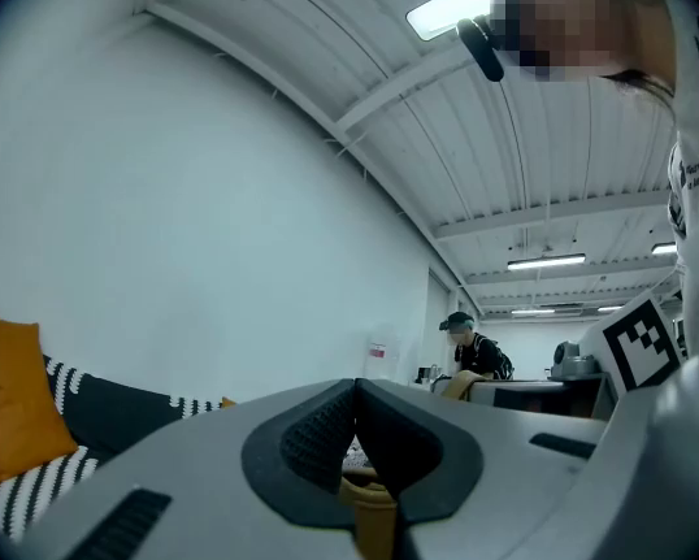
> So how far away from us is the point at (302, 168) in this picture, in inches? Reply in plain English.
The camera is separated from the point at (302, 168) by 56.9 in.
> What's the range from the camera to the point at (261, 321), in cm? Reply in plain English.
The camera is separated from the point at (261, 321) by 112.4 cm.
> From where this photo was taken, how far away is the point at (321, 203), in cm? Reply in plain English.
From the viewpoint of this photo, the point at (321, 203) is 156.4 cm away.
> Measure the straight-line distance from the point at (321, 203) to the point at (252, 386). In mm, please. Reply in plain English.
A straight line from the point at (321, 203) to the point at (252, 386) would be 1423 mm long.
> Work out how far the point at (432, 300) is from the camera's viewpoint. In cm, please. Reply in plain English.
The camera is separated from the point at (432, 300) by 346.8 cm.
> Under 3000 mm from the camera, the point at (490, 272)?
No.
